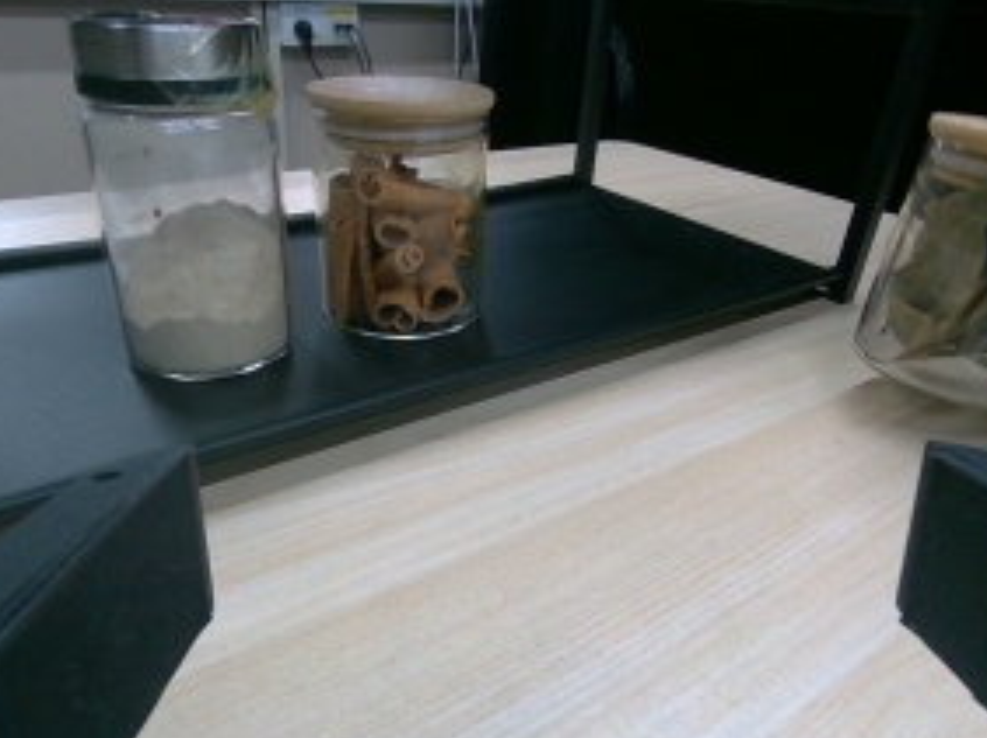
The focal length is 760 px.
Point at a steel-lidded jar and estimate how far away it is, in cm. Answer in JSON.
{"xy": [176, 92], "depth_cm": 22.4}
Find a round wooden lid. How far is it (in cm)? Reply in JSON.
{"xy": [362, 99], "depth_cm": 28.1}
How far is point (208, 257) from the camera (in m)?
0.25
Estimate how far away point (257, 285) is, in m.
0.27
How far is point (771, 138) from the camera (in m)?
0.98
